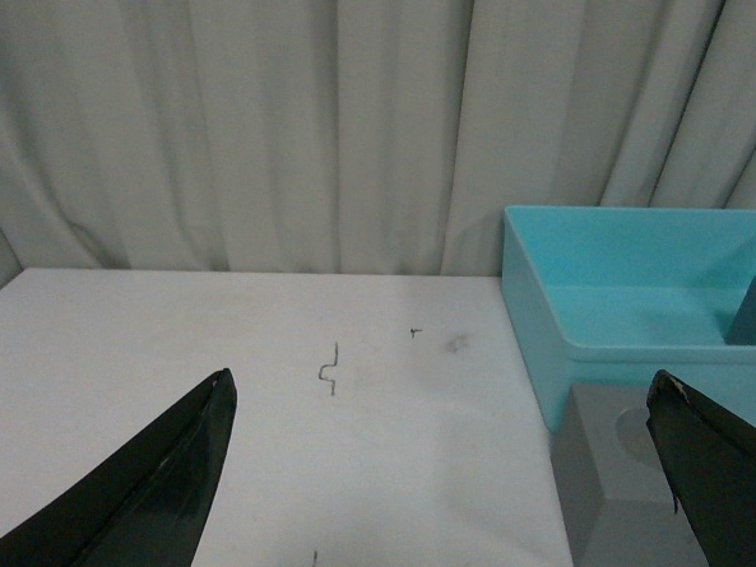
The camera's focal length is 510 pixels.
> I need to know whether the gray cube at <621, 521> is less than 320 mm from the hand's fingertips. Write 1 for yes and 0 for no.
1
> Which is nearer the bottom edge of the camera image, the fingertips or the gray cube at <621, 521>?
the gray cube at <621, 521>
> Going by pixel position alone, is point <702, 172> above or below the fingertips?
above
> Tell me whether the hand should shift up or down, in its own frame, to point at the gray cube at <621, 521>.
down
